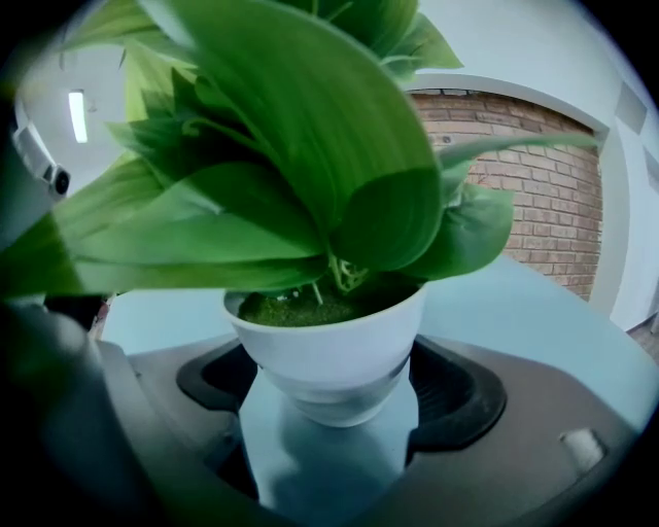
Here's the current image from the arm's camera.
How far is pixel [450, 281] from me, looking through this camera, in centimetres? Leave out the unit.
25.0
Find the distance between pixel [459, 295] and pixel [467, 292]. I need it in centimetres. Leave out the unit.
2.1
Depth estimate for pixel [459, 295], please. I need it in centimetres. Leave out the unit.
19.9
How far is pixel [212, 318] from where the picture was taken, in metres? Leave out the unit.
0.203
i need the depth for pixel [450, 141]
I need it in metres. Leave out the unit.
0.425
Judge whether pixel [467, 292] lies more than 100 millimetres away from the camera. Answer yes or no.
yes
